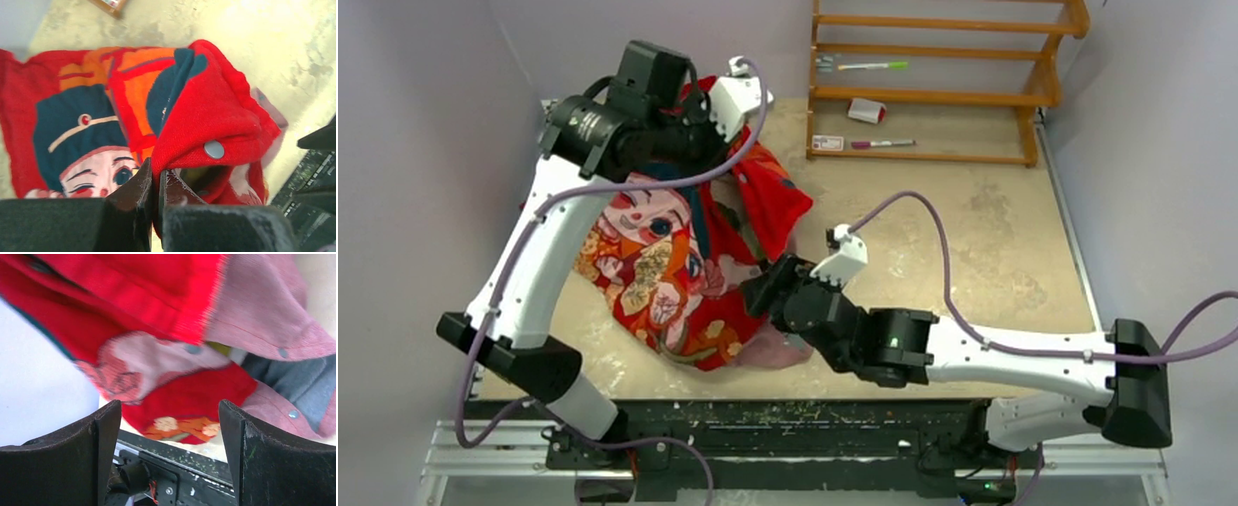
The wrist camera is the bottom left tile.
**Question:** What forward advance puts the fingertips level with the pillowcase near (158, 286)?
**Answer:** 5.3 centimetres.

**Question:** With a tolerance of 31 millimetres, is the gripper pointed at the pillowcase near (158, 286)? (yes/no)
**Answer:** No.

